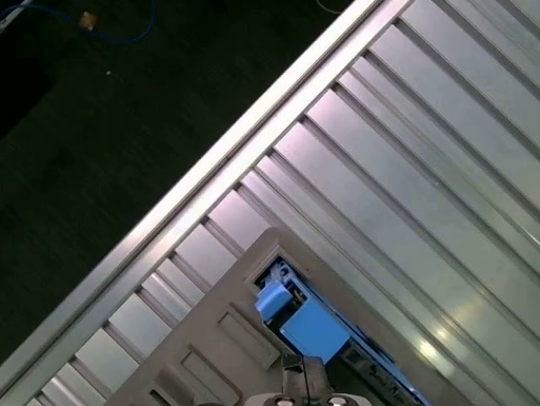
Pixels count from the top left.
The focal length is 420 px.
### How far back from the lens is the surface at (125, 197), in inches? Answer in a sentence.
From the viewpoint of this photo, the surface at (125, 197) is 45.6 inches away.

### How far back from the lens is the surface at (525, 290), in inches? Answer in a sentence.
From the viewpoint of this photo, the surface at (525, 290) is 13.6 inches away.

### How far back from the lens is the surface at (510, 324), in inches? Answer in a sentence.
From the viewpoint of this photo, the surface at (510, 324) is 13.6 inches away.

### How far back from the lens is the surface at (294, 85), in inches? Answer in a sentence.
From the viewpoint of this photo, the surface at (294, 85) is 13.9 inches away.

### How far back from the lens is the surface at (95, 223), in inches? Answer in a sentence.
From the viewpoint of this photo, the surface at (95, 223) is 45.5 inches away.

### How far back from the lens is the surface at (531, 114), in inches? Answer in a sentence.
From the viewpoint of this photo, the surface at (531, 114) is 13.8 inches away.

